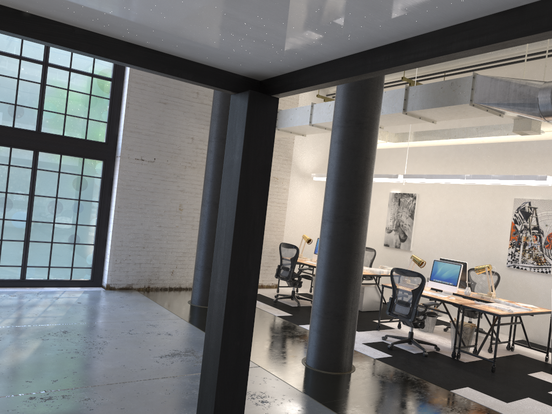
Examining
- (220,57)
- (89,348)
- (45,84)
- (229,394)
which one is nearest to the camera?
(220,57)

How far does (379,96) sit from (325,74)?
362 cm

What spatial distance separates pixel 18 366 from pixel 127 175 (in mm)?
4375

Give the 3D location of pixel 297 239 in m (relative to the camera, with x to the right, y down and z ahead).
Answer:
(0.48, 0.54, 10.46)

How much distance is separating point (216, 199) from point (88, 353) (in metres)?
3.37

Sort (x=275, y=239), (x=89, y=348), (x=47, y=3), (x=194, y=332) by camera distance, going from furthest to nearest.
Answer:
(x=275, y=239) > (x=194, y=332) > (x=89, y=348) > (x=47, y=3)

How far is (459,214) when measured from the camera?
29.7ft

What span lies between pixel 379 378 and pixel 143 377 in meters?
2.47

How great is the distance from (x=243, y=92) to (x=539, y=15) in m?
1.20

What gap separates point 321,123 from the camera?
22.7 feet

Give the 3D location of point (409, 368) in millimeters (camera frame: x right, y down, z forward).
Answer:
(1566, 1815, 5611)

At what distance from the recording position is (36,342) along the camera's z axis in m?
5.12

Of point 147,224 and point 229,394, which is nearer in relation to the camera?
point 229,394

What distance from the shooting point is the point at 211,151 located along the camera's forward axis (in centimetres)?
775

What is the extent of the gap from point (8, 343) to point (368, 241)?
7709 mm

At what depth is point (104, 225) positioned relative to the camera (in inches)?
328

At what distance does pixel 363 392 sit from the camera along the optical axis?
15.4 feet

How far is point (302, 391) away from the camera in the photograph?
456 cm

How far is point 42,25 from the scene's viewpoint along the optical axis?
1.69m

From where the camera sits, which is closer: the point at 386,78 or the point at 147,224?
the point at 147,224

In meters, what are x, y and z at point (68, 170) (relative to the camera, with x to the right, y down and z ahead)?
(-3.47, -0.73, 7.99)

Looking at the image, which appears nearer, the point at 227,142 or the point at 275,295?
the point at 227,142

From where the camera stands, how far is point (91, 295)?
7662mm
